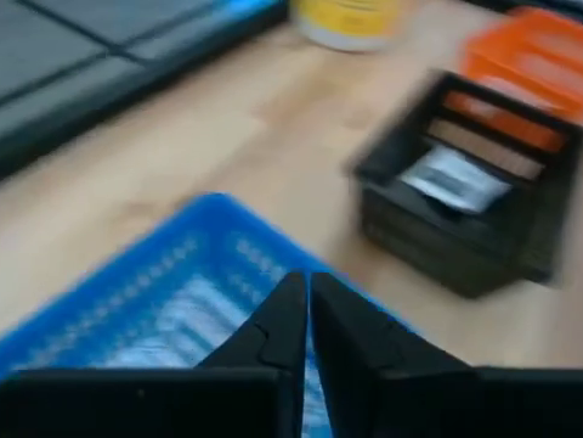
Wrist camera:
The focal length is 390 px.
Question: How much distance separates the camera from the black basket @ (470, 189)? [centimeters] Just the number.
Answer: 28.8

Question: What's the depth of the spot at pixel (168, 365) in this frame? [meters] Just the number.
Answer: 0.178

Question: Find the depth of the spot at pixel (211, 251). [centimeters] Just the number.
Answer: 19.5

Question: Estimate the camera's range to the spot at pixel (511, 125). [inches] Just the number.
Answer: 11.6

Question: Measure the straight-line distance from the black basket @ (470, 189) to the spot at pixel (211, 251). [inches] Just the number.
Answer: 7.7

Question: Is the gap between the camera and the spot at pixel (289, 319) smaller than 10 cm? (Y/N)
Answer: Y

